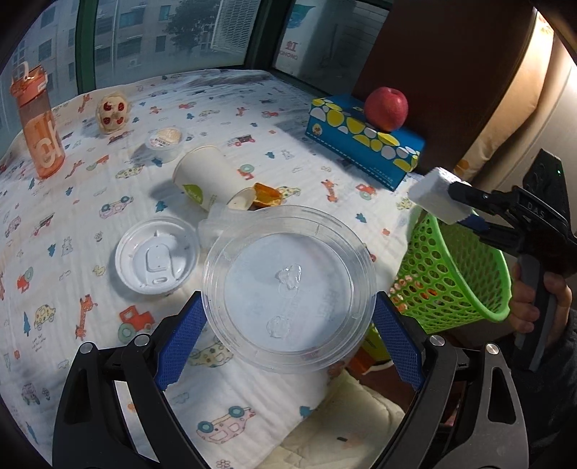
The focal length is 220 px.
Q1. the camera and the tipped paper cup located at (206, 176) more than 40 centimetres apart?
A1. Nope.

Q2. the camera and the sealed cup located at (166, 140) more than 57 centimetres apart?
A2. Nope.

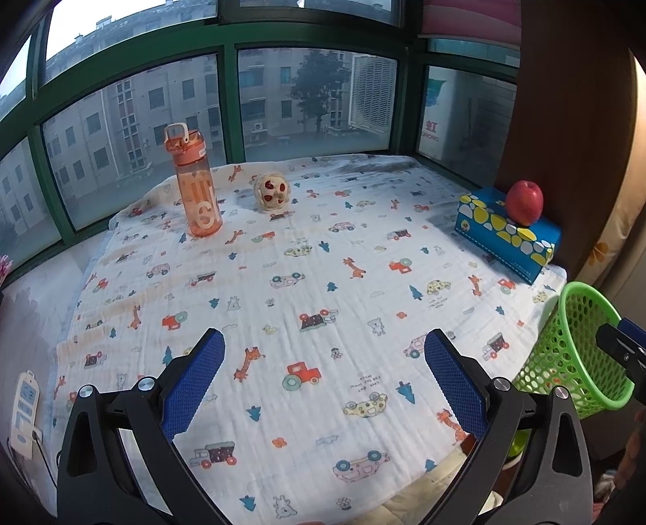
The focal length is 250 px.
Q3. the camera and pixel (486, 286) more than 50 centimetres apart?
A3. Nope.

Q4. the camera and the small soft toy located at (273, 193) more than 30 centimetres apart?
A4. Yep.

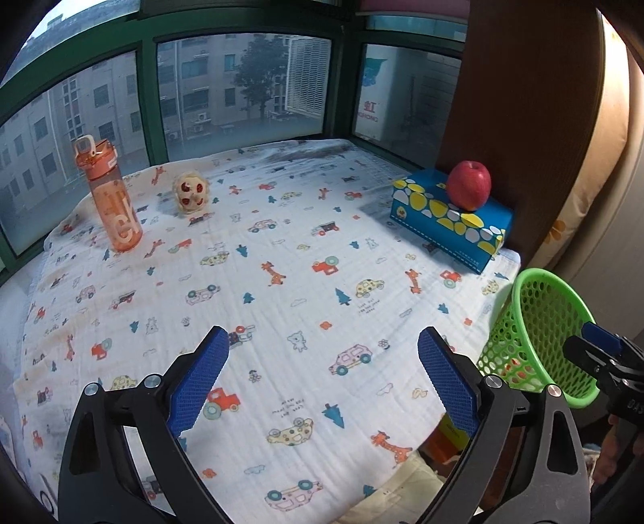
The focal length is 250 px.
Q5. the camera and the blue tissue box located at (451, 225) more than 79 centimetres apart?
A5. Nope.

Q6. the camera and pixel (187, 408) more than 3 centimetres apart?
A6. Yep.

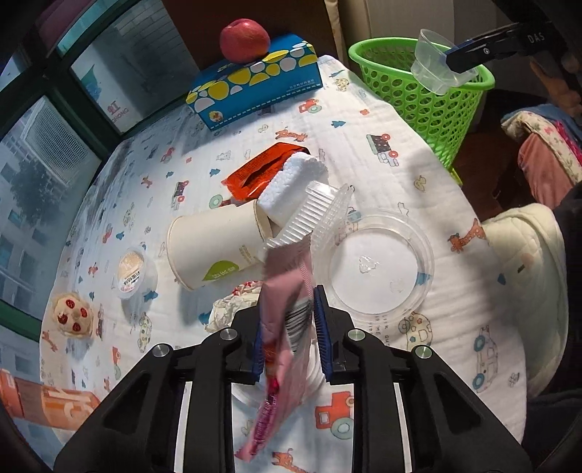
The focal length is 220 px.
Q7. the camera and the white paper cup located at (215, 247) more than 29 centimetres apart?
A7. Nope.

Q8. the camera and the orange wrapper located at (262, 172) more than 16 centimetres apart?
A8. Yep.

